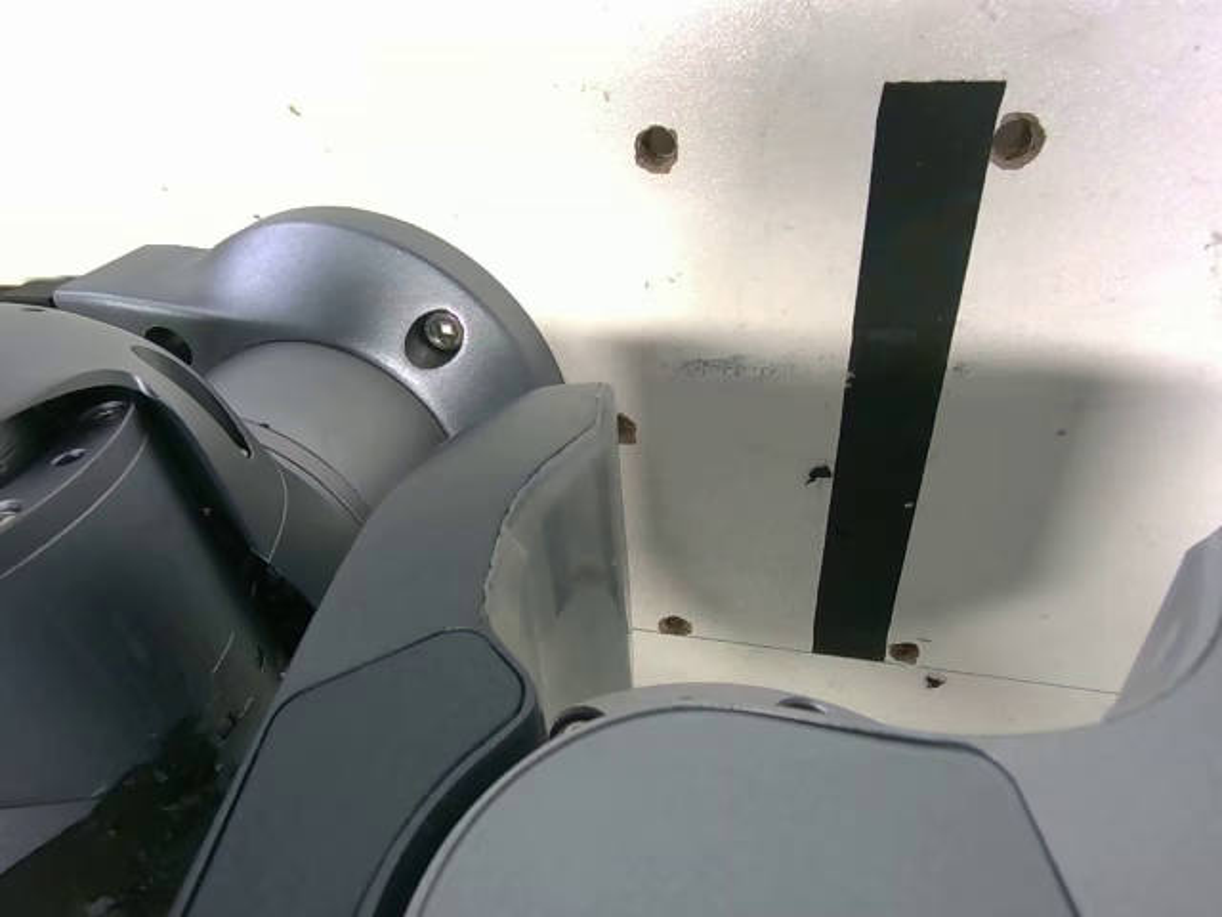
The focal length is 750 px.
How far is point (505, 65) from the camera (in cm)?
14.3
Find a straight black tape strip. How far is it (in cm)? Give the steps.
Location: (911, 344)
Edges: (850, 355), (943, 374)
Apparent size = √((943 − 850)² + (374 − 355)²) = 95 px
Actual size ≈ 2.0 cm
Distance = focal length × actual size ÷ apparent size = 750 × 2.0 ÷ 95 = 15.8 cm
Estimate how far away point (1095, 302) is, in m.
0.143
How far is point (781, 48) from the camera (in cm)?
13.1
